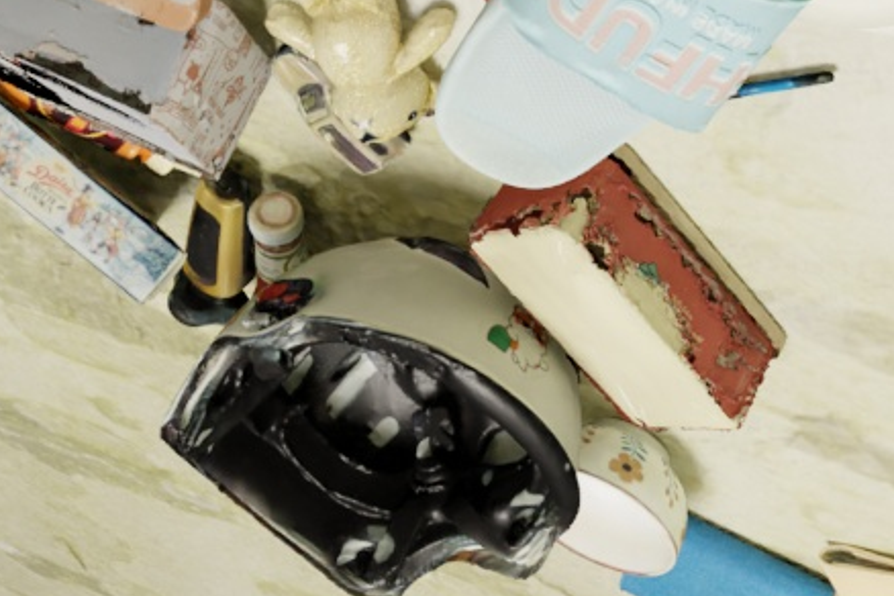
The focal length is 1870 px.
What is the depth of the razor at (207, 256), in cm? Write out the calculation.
Edge pixels: (239, 168), (198, 326)
Actual span across the view: about 10.6 cm
Span in the image = sqrt((239 - 198)^2 + (326 - 168)^2) = 163 px
Distance from the camera = focal length * actual span / span in the image = 1870 * 10.6 / 163 = 121.6 cm
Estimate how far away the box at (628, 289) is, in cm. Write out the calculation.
Edge pixels: (509, 186), (730, 430)
Actual span across the view: about 17.5 cm
Span in the image = sqrt((730 - 509)^2 + (430 - 186)^2) = 329 px
Distance from the camera = focal length * actual span / span in the image = 1870 * 17.5 / 329 = 99.5 cm
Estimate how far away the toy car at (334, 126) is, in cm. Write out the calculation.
Edge pixels: (273, 53), (403, 151)
Actual span across the view: about 9.0 cm
Span in the image = sqrt((403 - 273)^2 + (151 - 53)^2) = 163 px
Distance from the camera = focal length * actual span / span in the image = 1870 * 9.0 / 163 = 103.3 cm
